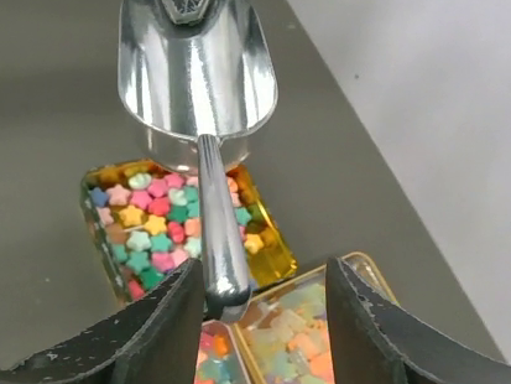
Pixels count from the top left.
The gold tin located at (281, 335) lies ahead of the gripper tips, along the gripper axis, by 0.138 m.
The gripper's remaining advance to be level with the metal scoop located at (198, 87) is 0.079 m.
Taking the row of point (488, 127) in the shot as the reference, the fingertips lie below it.
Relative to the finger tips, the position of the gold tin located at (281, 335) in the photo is lower.
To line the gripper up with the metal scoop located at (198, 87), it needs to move 0.027 m to the left.
